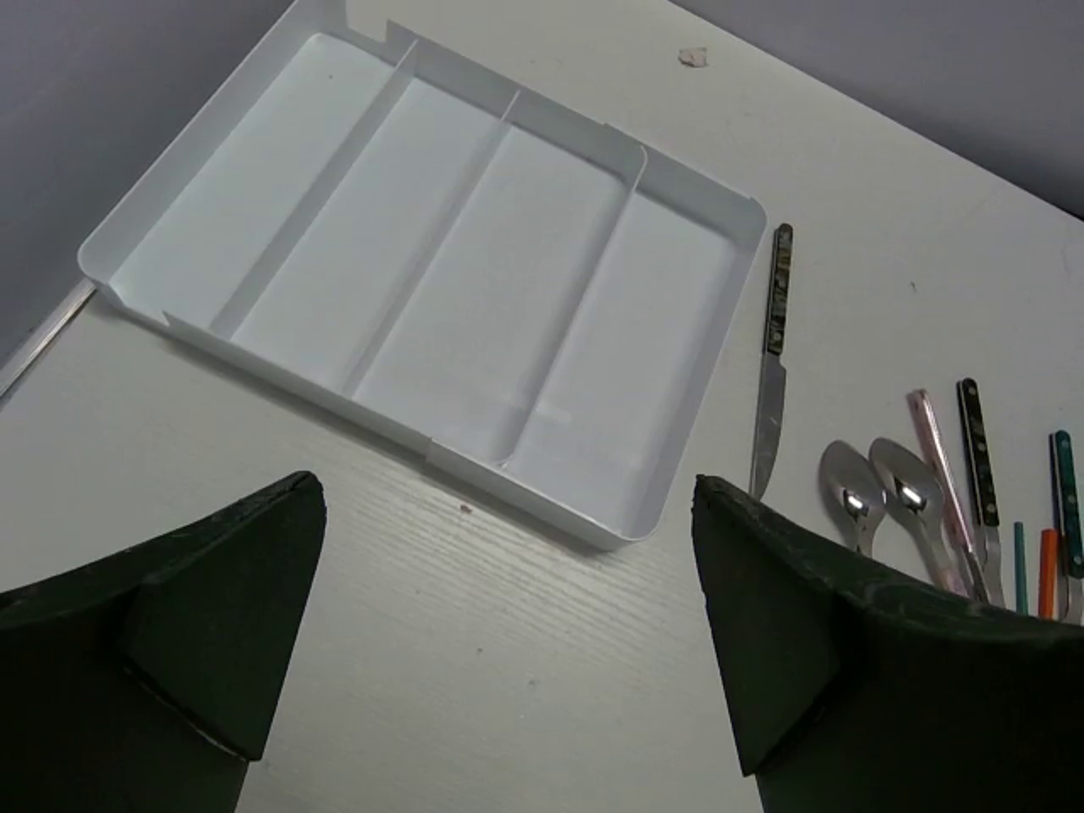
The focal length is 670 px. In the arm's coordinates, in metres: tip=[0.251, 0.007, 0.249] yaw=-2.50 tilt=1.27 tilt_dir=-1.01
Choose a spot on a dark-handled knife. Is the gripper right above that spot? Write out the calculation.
Dark-handled knife: pixel (773, 365)
Where the gripper would land: (411, 599)
Gap right in the picture: about 0.242 m
Gap up in the picture: about 0.166 m
Picture right, in the arm's axes = (cos(yaw), sin(yaw)) = (cos(-2.50), sin(-2.50)) = (-0.801, -0.598)
Picture up, in the arm's axes = (-sin(yaw), cos(yaw)) = (0.598, -0.801)
Move = gap right * picture right + gap up * picture up = 0.242 * (-0.801, -0.598) + 0.166 * (0.598, -0.801) = (-0.095, -0.278) m
New position = tip + move = (0.251, 0.007) + (-0.095, -0.278) = (0.156, -0.271) m
Length of the move = sqrt((-0.095)^2 + (-0.278)^2) = 0.294 m
Lined up (within 0.02 m)? 0.294 >= 0.02, so no
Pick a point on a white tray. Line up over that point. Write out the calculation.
White tray: pixel (559, 508)
Where the gripper would land: (411, 599)
Gap right in the picture: about 0.076 m
Gap up in the picture: about 0.047 m
Picture right, in the arm's axes = (cos(yaw), sin(yaw)) = (cos(-2.50), sin(-2.50)) = (-0.801, -0.598)
Picture up, in the arm's axes = (-sin(yaw), cos(yaw)) = (0.598, -0.801)
Move = gap right * picture right + gap up * picture up = 0.076 * (-0.801, -0.598) + 0.047 * (0.598, -0.801) = (-0.033, -0.083) m
New position = tip + move = (0.251, 0.007) + (-0.033, -0.083) = (0.218, -0.076) m
Length of the move = sqrt((-0.033)^2 + (-0.083)^2) = 0.089 m
Already lined up (within 0.02 m)? 0.089 >= 0.02, so no
